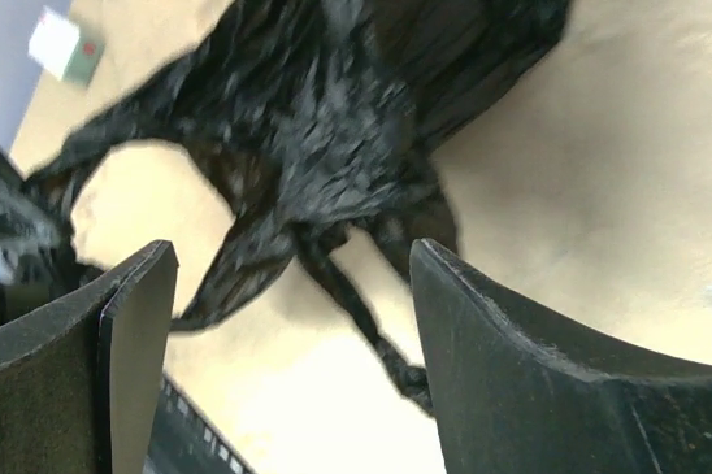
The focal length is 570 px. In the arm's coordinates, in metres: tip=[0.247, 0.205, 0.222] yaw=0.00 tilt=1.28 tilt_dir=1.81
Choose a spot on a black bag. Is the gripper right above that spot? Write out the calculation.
Black bag: at (377, 38)
Going straight down, the gripper lands at: (537, 307)
Gap right in the picture ~ 0.000 m
Gap up in the picture ~ 0.088 m
Picture right, in the arm's axes = (cos(yaw), sin(yaw)) = (cos(0.00), sin(0.00)) = (1.000, 0.000)
Picture up, in the arm's axes = (-sin(yaw), cos(yaw)) = (0.000, 1.000)
Move = gap right * picture right + gap up * picture up = 0.000 * (1.000, 0.000) + 0.088 * (0.000, 1.000) = (0.000, 0.088) m
Goal = tip + move = (0.247, 0.205) + (0.000, 0.088) = (0.247, 0.293) m
Distance to move = sqrt(0.000**2 + 0.088**2) = 0.088 m
Lined up (within 0.02 m)? 0.088 >= 0.02, so no
